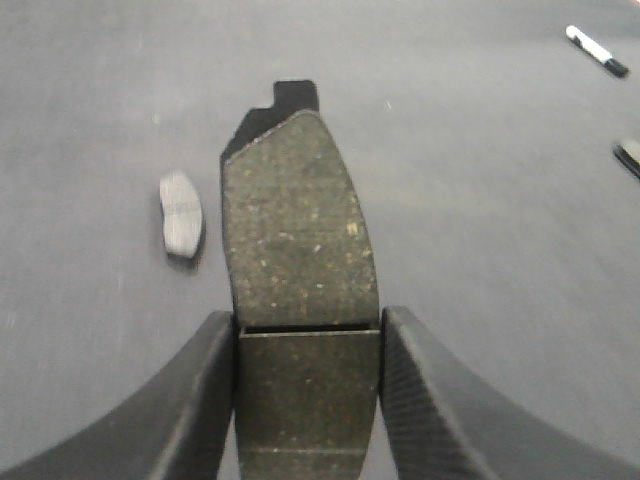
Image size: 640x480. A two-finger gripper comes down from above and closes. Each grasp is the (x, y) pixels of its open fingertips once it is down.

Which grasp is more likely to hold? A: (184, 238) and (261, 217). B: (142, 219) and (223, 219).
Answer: B

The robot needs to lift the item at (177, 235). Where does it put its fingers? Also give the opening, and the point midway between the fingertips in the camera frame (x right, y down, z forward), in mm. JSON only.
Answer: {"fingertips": [[151, 222], [214, 215]], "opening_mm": 55, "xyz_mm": [-111, -1, 445]}

